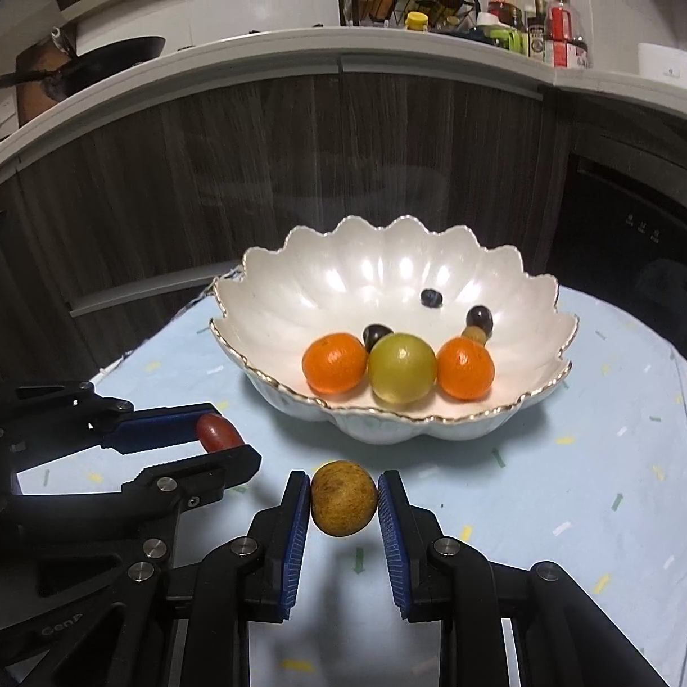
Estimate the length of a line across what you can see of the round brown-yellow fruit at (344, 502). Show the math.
Physical size ~ 2.8 cm
Edges: (344, 460), (344, 537)
Apparent size = 537 - 460 = 77 px
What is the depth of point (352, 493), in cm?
11.3
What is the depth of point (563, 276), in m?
0.54
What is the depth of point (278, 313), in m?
0.31
